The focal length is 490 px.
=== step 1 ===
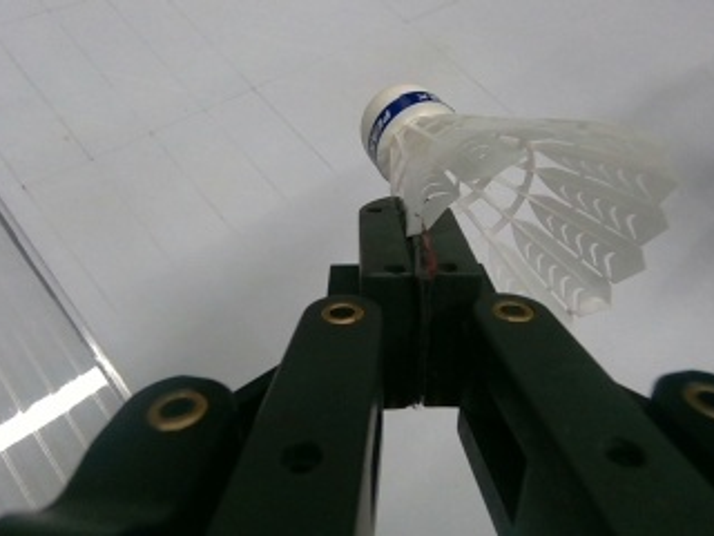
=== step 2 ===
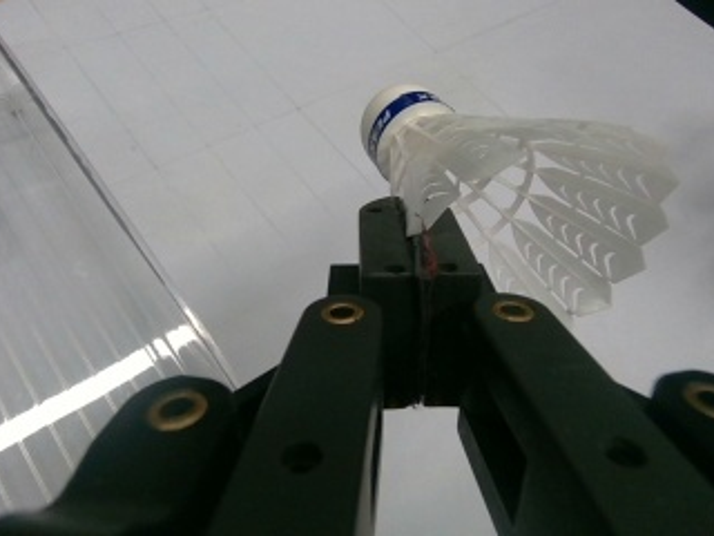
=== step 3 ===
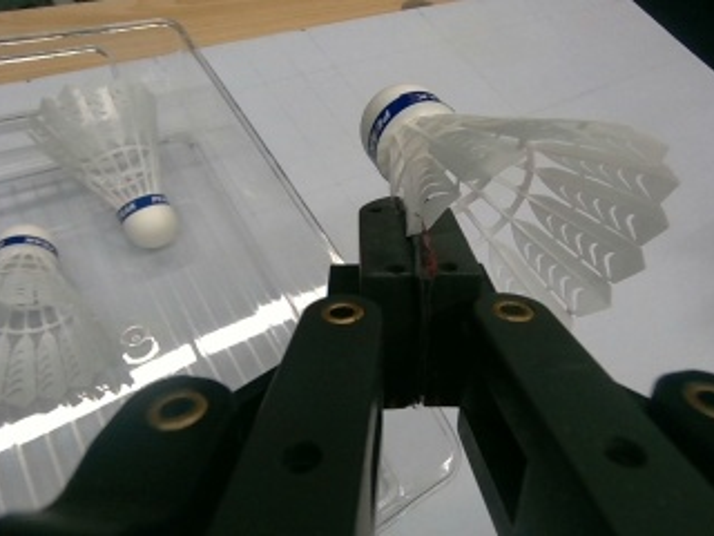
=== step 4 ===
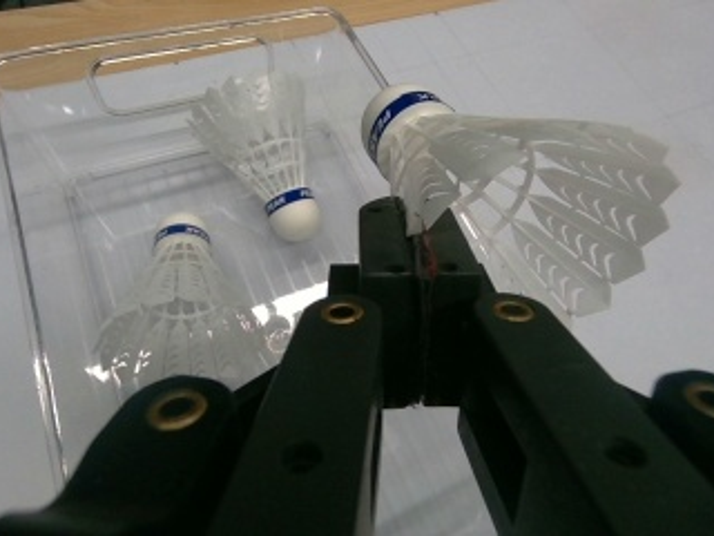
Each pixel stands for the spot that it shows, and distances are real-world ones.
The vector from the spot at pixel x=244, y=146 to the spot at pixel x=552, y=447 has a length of 21 cm.
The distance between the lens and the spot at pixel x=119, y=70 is 30 cm.
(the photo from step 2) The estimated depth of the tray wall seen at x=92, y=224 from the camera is 23 cm.
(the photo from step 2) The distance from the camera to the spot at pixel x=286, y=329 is 22 cm.
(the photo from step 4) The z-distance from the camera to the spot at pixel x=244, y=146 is 24 cm.
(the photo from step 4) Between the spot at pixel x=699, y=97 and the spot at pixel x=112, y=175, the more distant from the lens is the spot at pixel x=699, y=97.
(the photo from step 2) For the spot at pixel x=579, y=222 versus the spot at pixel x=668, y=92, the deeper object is the spot at pixel x=668, y=92.
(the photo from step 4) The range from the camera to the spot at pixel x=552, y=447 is 5 cm.
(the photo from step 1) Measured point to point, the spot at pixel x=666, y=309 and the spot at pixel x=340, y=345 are 24 cm apart.
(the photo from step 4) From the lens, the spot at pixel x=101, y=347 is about 23 cm away.
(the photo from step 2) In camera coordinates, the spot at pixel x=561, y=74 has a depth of 36 cm.
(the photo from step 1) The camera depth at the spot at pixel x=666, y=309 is 24 cm.
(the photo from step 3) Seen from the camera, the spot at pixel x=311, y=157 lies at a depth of 32 cm.
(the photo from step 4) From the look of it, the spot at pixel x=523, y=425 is 6 cm from the camera.
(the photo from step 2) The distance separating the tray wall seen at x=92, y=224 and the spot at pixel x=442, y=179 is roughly 19 cm.
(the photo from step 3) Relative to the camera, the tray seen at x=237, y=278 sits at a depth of 27 cm.
